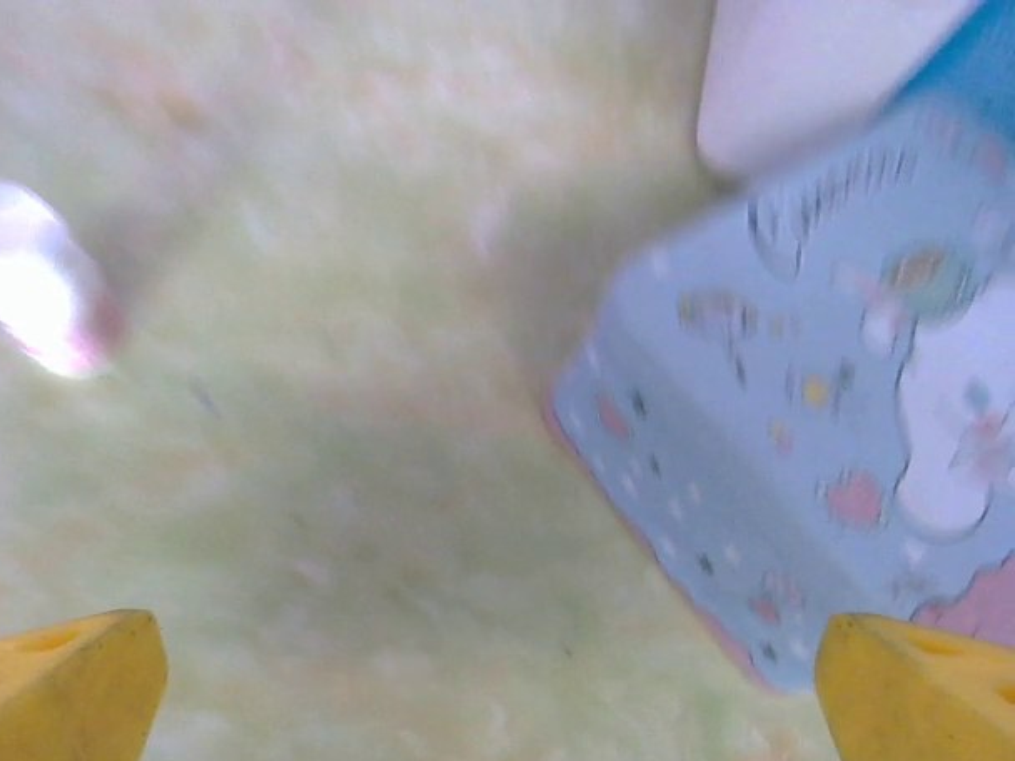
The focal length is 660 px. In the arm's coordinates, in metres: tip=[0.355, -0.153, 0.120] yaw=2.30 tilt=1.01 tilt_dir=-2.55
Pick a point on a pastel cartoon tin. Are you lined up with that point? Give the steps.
Pastel cartoon tin: at (815, 469)
Going straight down, the gripper lands at: (406, 672)
Gap right in the picture ≈ 0.085 m
Gap up in the picture ≈ 0.041 m
Picture right, in the arm's axes = (cos(yaw), sin(yaw)) = (cos(2.30), sin(2.30)) = (-0.666, 0.746)
Picture up, in the arm's axes = (-sin(yaw), cos(yaw)) = (-0.746, -0.666)
Move = gap right × picture right + gap up × picture up = 0.085 × (-0.666, 0.746) + 0.041 × (-0.746, -0.666) = (-0.087, 0.036) m
New position = tip + move = (0.355, -0.153) + (-0.087, 0.036) = (0.268, -0.117) m
Distance to move = √((-0.087)² + 0.036²) = 0.094 m
Lined up (within 0.02 m)? 0.094 ≥ 0.02, so no
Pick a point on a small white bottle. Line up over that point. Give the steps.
Small white bottle: at (22, 276)
Going straight down, the gripper lands at: (406, 672)
Gap right in the picture ≈ -0.110 m
Gap up in the picture ≈ 0.084 m
Picture right, in the arm's axes = (cos(yaw), sin(yaw)) = (cos(2.30), sin(2.30)) = (-0.666, 0.746)
Picture up, in the arm's axes = (-sin(yaw), cos(yaw)) = (-0.746, -0.666)
Move = gap right × picture right + gap up × picture up = -0.110 × (-0.666, 0.746) + 0.084 × (-0.746, -0.666) = (0.011, -0.138) m
New position = tip + move = (0.355, -0.153) + (0.011, -0.138) = (0.366, -0.291) m
Distance to move = √(0.011² + (-0.138)²) = 0.138 m
Already lined up (within 0.02 m)? 0.138 ≥ 0.02, so no
